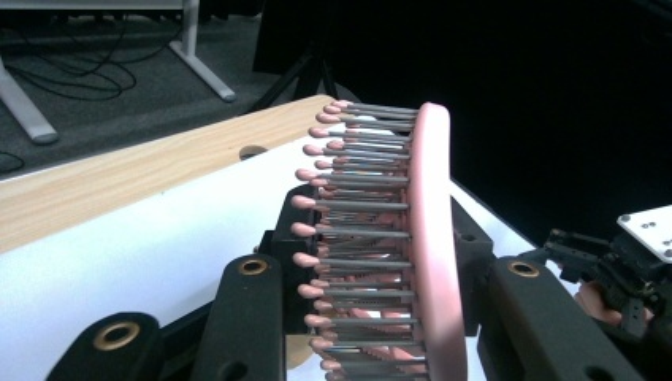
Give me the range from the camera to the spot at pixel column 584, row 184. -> 41.4 in
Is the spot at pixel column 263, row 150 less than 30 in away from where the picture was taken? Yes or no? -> yes
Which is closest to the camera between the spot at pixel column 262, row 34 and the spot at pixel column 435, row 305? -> the spot at pixel column 435, row 305
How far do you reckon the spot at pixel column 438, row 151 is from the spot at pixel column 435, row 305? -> 1.3 in
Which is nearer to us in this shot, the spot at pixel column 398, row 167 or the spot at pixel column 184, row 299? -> the spot at pixel column 398, row 167
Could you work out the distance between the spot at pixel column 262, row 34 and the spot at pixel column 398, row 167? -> 66.5 in
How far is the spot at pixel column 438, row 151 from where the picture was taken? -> 3.1 in
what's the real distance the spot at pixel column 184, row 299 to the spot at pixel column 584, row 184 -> 46.2 in
